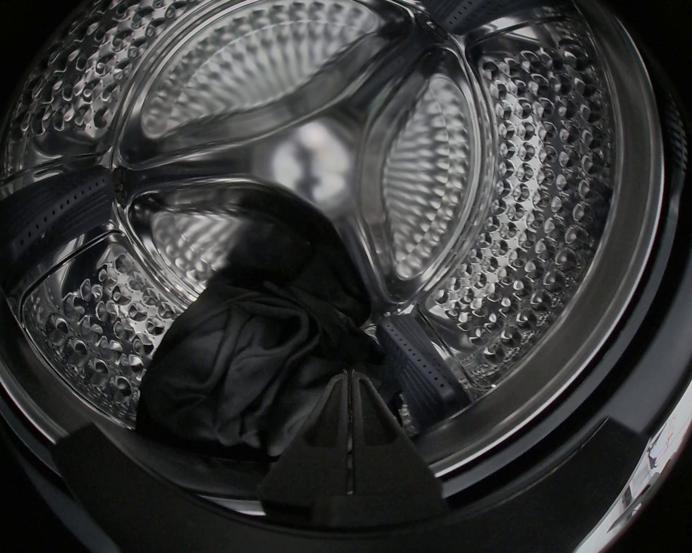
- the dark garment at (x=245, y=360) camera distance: 123 mm.
